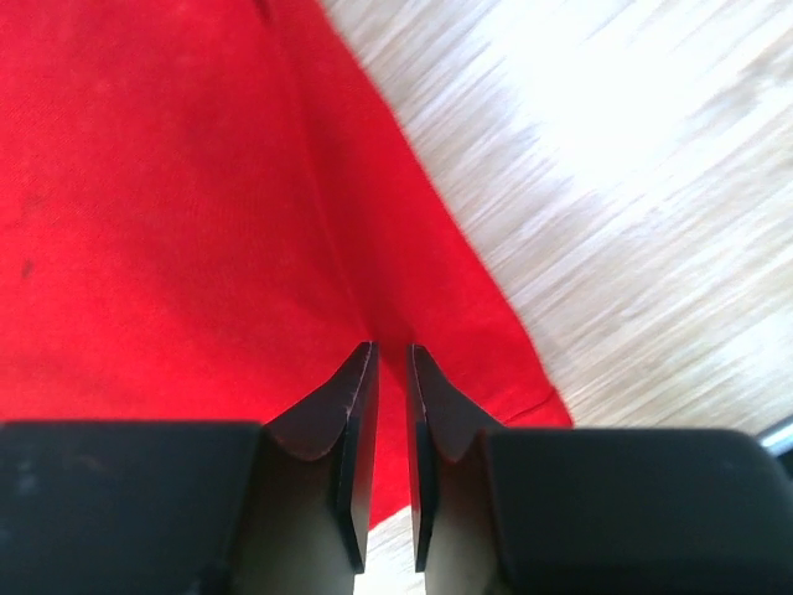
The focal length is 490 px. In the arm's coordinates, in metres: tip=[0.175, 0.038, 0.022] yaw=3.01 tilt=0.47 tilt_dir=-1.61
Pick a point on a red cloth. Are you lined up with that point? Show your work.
Red cloth: at (224, 216)
Spot straight below the gripper: (391, 334)
Offset right in the image ≈ -0.051 m
Offset up in the image ≈ 0.040 m
Image right, in the arm's axes = (cos(yaw), sin(yaw)) = (cos(3.01), sin(3.01)) = (-0.991, 0.131)
Image up, in the arm's axes = (-sin(yaw), cos(yaw)) = (-0.131, -0.991)
Move = offset right × image right + offset up × image up = -0.051 × (-0.991, 0.131) + 0.040 × (-0.131, -0.991) = (0.045, -0.046) m
New position = tip + move = (0.175, 0.038) + (0.045, -0.046) = (0.220, -0.008) m
Distance to move = √(0.045² + (-0.046)²) = 0.064 m
Lined up (within 0.02 m)? 0.064 ≥ 0.02, so no
